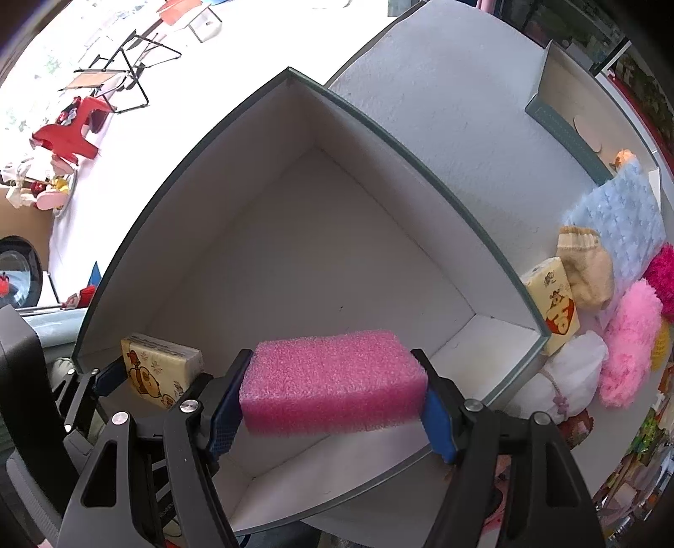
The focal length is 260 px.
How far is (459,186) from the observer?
0.622 feet

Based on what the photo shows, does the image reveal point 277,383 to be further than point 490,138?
No

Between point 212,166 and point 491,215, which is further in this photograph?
point 491,215

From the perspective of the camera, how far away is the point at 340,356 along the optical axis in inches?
4.16

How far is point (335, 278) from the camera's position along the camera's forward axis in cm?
20.1

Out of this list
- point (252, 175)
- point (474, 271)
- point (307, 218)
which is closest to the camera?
point (474, 271)

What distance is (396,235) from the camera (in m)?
0.194

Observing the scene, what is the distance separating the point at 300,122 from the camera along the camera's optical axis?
0.520 feet

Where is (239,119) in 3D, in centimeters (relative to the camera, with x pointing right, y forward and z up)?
(-5.1, 11.7, 9.4)

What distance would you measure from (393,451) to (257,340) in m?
0.140

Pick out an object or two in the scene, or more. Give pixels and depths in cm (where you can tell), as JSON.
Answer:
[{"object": "pale blue cloth", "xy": [623, 219]}, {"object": "pink sponge block", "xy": [332, 381], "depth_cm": 9.0}, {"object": "white tabletop", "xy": [442, 105], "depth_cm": 18.8}, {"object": "beige sock", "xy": [585, 269]}, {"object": "white bag", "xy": [568, 379]}]

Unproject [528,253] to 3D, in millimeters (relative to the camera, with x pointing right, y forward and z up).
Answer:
(178, 182, 30)

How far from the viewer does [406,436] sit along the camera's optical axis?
0.124 meters

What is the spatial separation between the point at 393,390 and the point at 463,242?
82mm

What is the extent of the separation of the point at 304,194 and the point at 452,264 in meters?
0.127

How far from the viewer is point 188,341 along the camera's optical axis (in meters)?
0.219

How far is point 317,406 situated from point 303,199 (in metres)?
0.165

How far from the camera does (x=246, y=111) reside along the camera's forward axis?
0.379 feet
